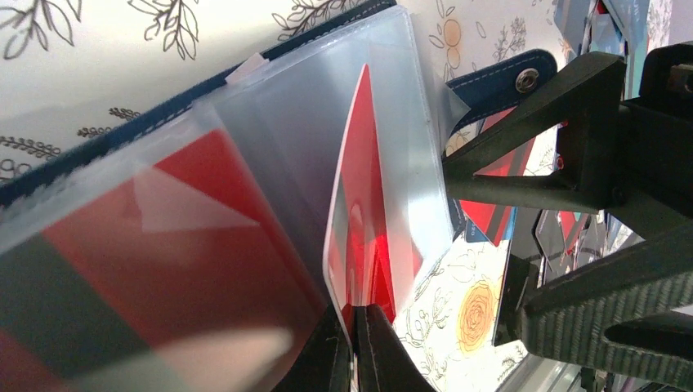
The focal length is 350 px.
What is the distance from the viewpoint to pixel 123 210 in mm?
65

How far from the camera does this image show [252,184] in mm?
78

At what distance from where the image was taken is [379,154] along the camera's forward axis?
104 millimetres

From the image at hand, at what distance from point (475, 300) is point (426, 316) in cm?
4.1

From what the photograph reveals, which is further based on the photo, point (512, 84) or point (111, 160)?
point (512, 84)

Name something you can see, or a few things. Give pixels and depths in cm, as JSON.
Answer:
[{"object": "red card", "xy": [364, 204], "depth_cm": 9.6}, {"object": "clasp strap", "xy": [498, 77], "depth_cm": 14.1}]

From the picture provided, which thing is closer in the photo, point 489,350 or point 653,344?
point 653,344

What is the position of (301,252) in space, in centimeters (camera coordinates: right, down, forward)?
(-1.2, 1.5, 9.0)

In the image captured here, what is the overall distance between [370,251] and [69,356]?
0.07 m

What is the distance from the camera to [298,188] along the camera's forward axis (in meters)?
0.09

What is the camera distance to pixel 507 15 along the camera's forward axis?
0.583 feet

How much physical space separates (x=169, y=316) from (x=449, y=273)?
12.6 centimetres

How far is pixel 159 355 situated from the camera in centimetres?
7.0

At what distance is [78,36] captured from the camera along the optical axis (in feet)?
0.22

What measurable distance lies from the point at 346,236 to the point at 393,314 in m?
0.05

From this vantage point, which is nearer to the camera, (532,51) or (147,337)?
(147,337)

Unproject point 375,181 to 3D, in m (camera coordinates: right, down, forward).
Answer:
(0.008, -0.004, 0.101)

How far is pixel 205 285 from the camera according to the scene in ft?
0.24
